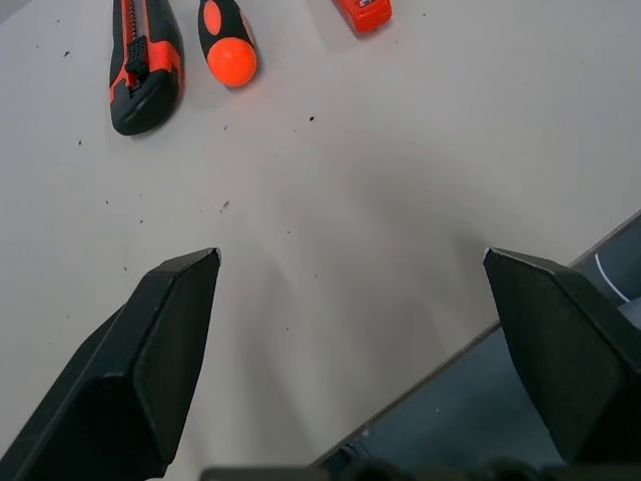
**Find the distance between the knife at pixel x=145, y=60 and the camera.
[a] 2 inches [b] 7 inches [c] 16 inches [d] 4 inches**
b

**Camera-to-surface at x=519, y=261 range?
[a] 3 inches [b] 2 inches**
a

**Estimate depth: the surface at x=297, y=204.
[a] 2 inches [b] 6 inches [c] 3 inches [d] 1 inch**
b

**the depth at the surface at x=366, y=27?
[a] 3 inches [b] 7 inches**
b

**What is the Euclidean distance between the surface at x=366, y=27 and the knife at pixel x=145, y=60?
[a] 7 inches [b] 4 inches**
b

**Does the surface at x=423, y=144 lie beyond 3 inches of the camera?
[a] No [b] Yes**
b

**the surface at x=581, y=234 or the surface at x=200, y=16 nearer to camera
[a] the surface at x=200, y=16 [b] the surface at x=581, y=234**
b

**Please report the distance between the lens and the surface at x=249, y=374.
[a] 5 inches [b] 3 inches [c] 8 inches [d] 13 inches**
a

